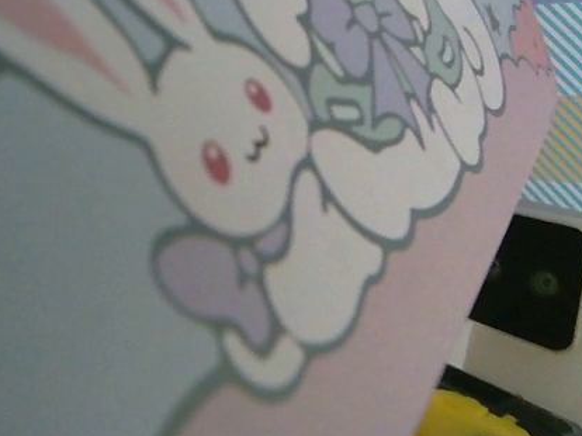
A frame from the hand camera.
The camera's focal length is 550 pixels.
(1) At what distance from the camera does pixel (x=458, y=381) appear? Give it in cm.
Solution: 19 cm
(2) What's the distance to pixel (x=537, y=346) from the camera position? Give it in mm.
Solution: 182 mm
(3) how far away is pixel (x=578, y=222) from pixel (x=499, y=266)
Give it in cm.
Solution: 3 cm
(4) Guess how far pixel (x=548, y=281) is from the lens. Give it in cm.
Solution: 18 cm
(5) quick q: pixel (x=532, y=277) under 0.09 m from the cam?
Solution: nope
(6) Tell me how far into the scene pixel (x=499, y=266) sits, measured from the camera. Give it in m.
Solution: 0.19 m
